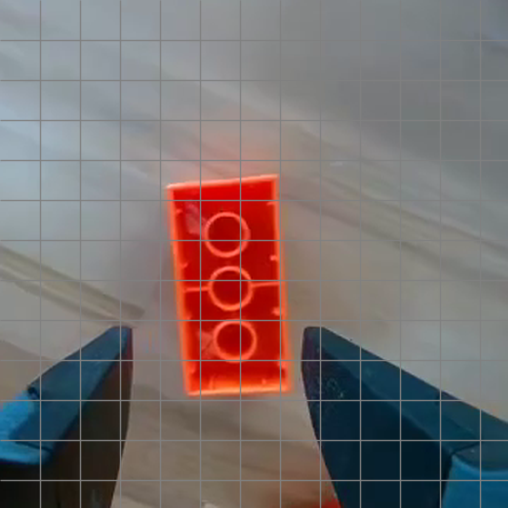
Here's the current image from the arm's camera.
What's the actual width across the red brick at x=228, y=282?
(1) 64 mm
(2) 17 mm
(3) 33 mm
3
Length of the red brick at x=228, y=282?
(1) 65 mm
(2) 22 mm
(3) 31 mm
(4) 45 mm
1
